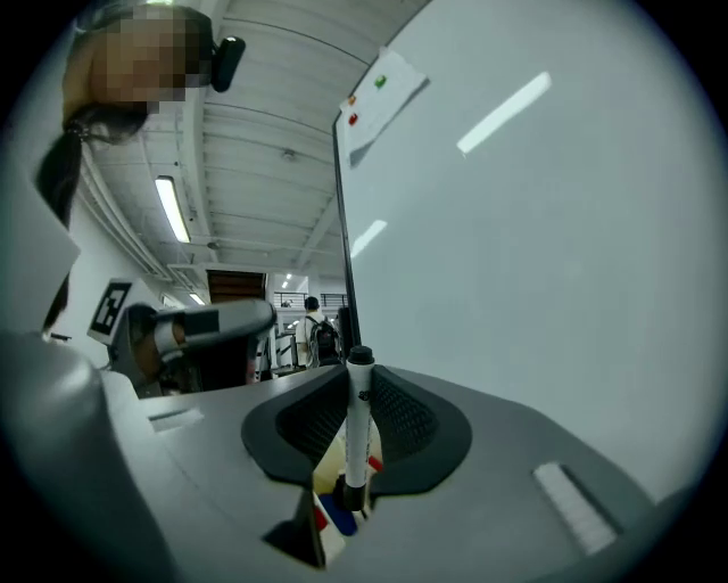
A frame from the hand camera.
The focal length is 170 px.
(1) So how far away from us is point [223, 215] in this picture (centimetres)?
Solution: 179.7
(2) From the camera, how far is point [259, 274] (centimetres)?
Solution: 324.3
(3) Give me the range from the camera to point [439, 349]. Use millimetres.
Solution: 127
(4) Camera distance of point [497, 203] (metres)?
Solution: 0.091
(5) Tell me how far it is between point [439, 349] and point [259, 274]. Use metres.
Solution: 3.857
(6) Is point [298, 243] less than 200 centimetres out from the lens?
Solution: no
